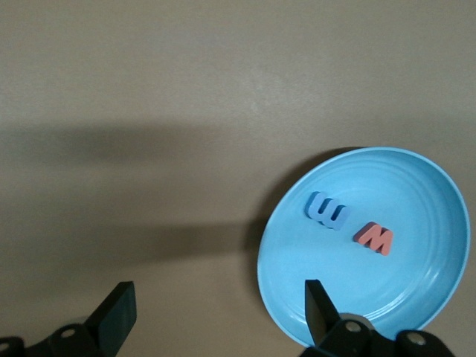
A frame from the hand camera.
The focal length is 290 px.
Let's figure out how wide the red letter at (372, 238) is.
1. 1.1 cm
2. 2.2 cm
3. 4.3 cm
2. 2.2 cm
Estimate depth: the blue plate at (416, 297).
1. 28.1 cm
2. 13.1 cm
1. 28.1 cm
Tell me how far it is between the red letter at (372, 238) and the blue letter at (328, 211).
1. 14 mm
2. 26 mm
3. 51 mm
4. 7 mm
3. 51 mm
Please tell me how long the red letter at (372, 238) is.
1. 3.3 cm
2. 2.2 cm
1. 3.3 cm
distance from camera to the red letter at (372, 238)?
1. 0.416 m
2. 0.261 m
2. 0.261 m
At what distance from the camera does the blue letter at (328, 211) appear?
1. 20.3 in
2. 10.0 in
2. 10.0 in
